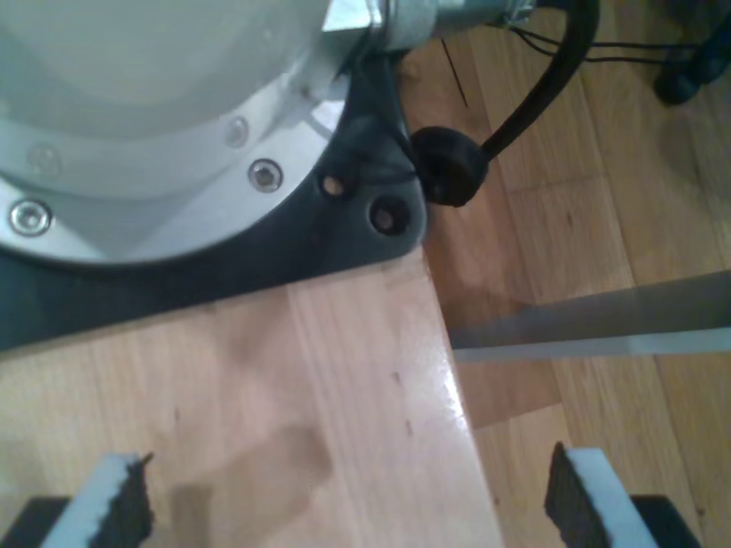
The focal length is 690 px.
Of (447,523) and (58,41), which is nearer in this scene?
(58,41)

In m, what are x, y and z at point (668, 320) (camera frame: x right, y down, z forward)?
(0.190, 0.026, 0.441)

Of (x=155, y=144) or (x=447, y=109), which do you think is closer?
(x=155, y=144)

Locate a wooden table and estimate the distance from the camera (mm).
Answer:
(287,389), 183 mm

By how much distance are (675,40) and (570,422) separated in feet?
2.215

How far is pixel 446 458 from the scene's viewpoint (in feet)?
0.632

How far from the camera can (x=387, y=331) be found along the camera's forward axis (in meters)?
0.193

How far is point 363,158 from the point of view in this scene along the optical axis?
194 millimetres

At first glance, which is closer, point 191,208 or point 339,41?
point 339,41

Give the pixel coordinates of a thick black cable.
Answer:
(537, 93)

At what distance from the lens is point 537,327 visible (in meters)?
0.668

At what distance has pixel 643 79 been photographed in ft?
3.810

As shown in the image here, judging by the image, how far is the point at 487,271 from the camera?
1.029 metres

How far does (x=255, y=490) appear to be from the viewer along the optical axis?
0.177 meters

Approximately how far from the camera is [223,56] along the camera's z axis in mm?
80

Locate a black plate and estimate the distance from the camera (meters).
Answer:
[274,249], 0.170 meters

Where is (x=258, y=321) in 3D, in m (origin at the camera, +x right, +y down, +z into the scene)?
(-0.028, 0.011, 0.183)

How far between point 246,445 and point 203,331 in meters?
0.031

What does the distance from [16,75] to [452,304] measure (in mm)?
947

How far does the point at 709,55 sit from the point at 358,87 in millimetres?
1193
